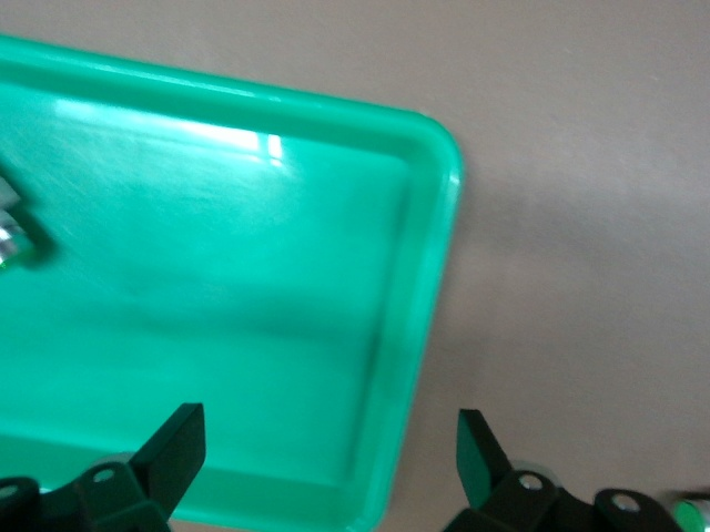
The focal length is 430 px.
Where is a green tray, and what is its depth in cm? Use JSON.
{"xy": [242, 237], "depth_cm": 23.9}
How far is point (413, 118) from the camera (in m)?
0.201
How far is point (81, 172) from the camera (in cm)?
23.0
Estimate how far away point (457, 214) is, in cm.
23.8
